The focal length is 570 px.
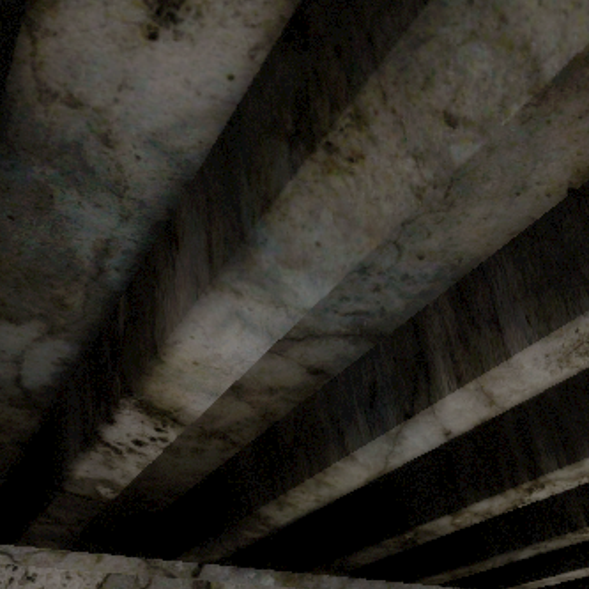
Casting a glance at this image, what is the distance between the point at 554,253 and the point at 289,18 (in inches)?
21.9

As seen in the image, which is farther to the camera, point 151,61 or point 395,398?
point 395,398

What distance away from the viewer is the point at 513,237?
95 centimetres

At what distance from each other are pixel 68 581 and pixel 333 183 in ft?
3.52

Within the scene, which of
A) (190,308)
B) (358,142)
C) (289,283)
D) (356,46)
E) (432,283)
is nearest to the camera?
(356,46)

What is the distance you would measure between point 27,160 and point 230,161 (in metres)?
0.31

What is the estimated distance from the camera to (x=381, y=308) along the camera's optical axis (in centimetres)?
113

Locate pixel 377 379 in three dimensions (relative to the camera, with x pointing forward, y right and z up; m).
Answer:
(1.23, 0.19, -0.18)

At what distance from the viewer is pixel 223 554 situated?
2.02 meters

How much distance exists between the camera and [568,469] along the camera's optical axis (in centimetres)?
140

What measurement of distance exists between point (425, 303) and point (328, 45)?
0.64 m

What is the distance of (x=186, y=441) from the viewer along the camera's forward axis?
5.43 ft

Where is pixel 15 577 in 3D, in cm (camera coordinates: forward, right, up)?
(122, -55, -56)

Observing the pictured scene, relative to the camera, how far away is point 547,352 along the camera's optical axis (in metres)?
0.94

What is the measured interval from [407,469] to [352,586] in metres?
0.41

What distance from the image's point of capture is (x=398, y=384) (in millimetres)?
1178

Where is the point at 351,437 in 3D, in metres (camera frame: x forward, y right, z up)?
(1.30, 0.13, -0.32)

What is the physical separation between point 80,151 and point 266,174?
1.01 feet

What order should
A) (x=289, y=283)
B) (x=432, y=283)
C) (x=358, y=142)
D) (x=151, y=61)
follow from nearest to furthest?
(x=358, y=142) → (x=151, y=61) → (x=289, y=283) → (x=432, y=283)

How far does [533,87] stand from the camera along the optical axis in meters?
0.53

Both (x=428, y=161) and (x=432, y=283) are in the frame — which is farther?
(x=432, y=283)

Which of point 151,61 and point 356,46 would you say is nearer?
point 356,46

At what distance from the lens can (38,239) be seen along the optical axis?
976mm
